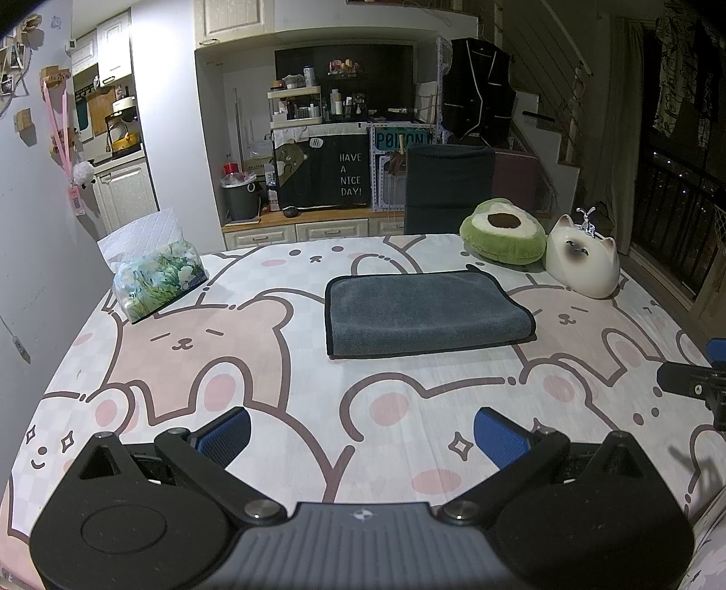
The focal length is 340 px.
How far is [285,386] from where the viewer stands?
40.5 centimetres

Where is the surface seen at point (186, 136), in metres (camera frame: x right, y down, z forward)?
(-1.072, -1.190, 1.616)

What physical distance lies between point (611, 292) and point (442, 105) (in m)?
1.69

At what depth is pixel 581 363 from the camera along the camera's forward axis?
0.41m

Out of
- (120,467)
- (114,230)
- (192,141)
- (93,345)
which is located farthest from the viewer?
(114,230)

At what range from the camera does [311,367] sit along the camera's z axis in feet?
1.40

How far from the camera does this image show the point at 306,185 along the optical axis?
204.6 centimetres

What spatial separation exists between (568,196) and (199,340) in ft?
8.74

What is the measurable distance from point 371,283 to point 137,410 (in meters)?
0.41

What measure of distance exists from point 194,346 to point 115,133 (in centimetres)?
243.0

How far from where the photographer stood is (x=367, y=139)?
1.86m

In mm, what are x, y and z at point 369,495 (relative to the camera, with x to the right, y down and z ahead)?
(7, 156, 297)

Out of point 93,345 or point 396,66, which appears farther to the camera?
point 396,66

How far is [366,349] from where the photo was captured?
428 mm

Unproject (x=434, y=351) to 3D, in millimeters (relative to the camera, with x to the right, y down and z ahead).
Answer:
(97, 26, 446)

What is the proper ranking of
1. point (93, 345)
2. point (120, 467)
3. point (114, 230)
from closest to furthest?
point (120, 467)
point (93, 345)
point (114, 230)

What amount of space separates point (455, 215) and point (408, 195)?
0.23 meters

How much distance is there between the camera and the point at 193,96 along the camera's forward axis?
1.46 meters

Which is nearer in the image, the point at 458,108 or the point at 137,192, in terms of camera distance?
the point at 458,108

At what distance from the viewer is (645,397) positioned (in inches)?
13.98

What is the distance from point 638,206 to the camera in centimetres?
211.4

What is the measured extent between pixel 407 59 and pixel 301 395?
7.950 ft

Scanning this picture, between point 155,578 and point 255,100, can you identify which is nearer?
point 155,578
